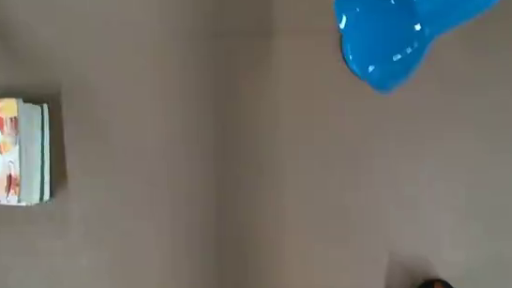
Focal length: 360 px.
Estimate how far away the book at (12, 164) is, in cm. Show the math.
Actual span ≈ 17.4 cm
Edges: (12, 98), (12, 204)
Span in the image = 204 - 98 = 106 px
Distance from the camera = focal length * actual span / span in the image = 360 * 17.4 / 106 = 59.1 cm
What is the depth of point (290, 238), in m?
0.65
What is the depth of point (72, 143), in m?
0.64
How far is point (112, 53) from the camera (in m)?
0.63
